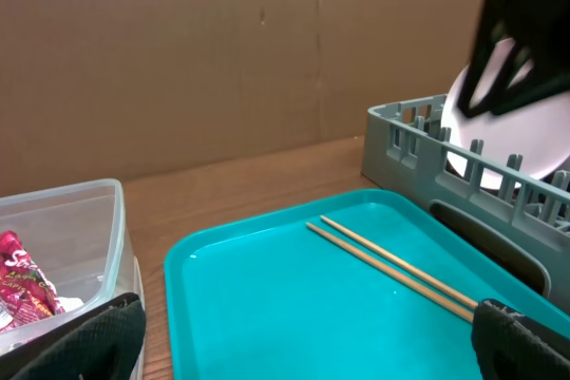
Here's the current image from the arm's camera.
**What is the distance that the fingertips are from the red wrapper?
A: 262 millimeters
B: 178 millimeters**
A

